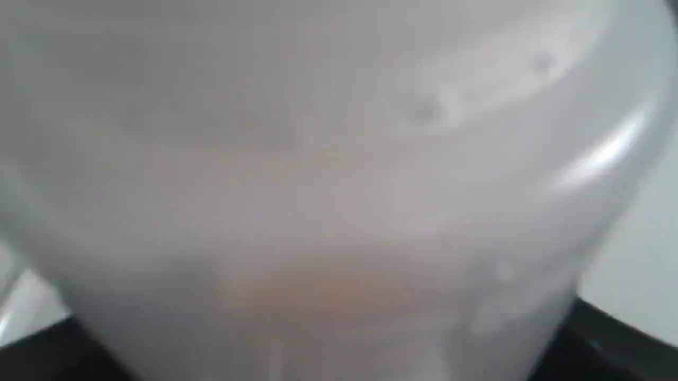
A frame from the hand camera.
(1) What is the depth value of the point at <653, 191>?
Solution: 337 mm
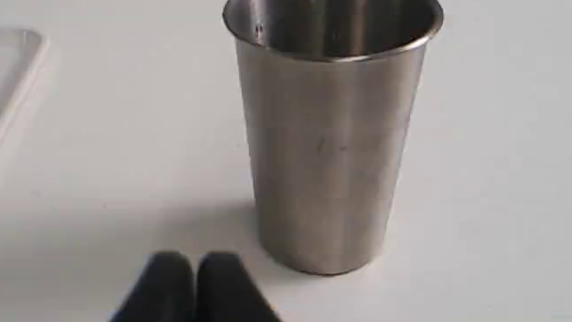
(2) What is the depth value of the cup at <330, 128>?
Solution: 317 mm
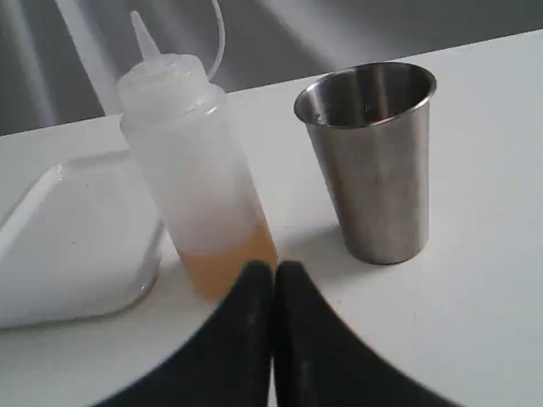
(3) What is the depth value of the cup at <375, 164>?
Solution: 307 mm
